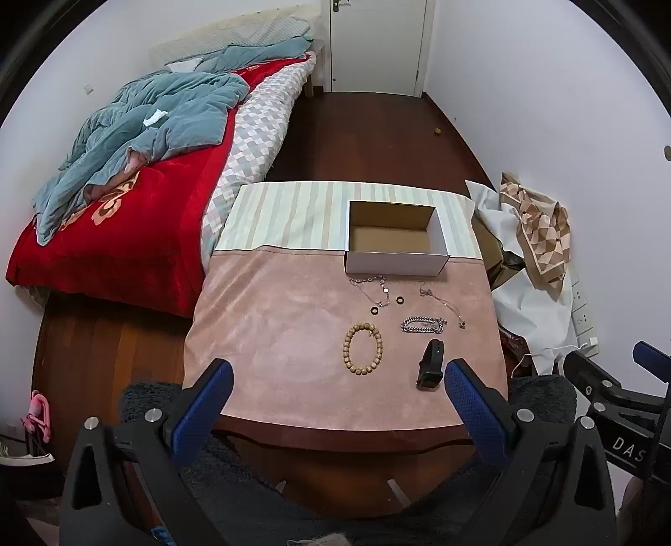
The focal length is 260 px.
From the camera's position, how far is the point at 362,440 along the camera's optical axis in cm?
34.3

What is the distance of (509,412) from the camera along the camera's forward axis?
0.07 meters

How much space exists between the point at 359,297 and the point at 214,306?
0.883 feet

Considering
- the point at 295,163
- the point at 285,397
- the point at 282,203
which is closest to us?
the point at 285,397

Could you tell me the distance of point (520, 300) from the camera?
75.8cm

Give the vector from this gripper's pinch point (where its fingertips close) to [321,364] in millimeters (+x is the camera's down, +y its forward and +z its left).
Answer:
(92, 269, 25)

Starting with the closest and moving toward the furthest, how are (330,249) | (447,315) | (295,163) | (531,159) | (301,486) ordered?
1. (447,315)
2. (330,249)
3. (301,486)
4. (531,159)
5. (295,163)

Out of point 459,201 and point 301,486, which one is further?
point 301,486

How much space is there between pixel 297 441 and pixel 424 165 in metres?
1.52

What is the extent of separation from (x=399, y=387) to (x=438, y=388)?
2.72 inches

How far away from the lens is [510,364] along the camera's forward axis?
0.79m

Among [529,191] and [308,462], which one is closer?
[308,462]

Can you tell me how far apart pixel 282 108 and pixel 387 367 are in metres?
1.01

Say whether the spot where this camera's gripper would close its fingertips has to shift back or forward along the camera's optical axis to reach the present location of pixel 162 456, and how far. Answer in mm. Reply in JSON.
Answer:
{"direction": "back", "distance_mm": 84}

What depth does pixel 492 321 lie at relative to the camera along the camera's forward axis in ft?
1.41

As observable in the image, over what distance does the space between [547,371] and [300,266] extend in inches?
35.36

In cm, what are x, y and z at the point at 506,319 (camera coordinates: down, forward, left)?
(12.4, 76.5, -59.9)

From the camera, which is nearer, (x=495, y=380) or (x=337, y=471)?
(x=495, y=380)

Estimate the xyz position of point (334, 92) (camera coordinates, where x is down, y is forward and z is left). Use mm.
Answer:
(-1829, 1947, 32)

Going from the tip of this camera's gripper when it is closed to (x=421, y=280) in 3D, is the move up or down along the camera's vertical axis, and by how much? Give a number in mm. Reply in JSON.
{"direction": "up", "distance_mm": 43}

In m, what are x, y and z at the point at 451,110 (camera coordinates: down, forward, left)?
(-1.325, 1.481, -0.870)

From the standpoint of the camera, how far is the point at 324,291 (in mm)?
460

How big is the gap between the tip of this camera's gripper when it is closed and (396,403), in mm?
296

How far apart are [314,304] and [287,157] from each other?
1.25 meters

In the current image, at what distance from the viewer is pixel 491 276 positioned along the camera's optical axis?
86.0 centimetres

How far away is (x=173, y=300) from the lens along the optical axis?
0.61 meters

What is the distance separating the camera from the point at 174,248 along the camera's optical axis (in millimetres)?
493
